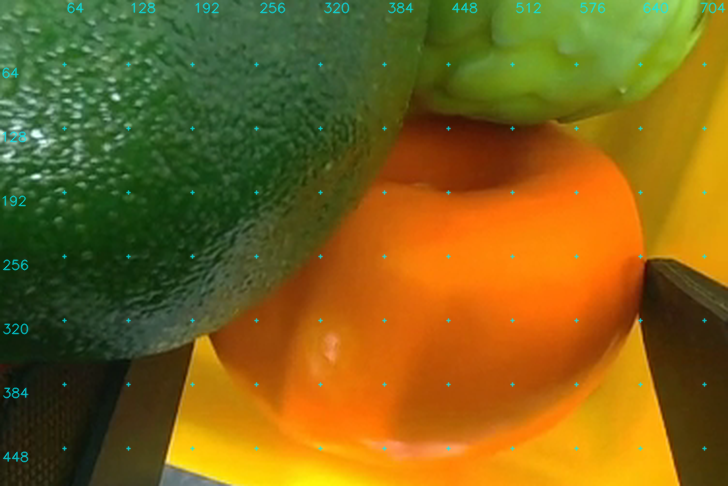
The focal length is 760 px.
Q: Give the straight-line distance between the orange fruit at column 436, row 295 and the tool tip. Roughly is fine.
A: ~4 cm.
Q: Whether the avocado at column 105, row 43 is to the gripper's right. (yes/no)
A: No.
